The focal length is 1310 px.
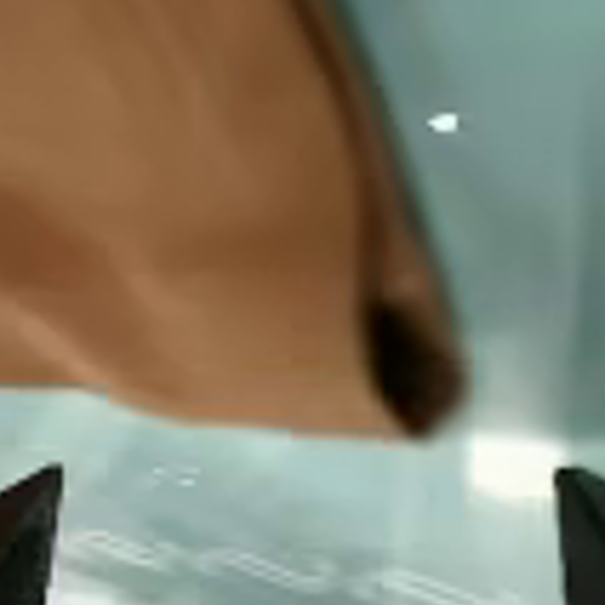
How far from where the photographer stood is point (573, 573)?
7.42 inches

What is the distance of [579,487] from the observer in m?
0.186

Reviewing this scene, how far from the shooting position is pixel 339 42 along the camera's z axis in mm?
159

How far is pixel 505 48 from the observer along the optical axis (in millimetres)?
149

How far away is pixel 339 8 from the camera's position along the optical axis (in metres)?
0.156

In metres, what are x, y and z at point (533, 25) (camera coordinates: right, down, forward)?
(0.026, -0.031, 0.145)

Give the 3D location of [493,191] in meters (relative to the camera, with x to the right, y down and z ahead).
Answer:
(0.024, -0.014, 0.167)

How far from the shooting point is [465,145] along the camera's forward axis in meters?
0.163

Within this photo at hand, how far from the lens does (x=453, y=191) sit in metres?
0.170

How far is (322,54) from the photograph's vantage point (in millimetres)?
161

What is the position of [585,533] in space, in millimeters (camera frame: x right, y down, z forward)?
(39, 32, 181)

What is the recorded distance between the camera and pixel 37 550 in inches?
7.19
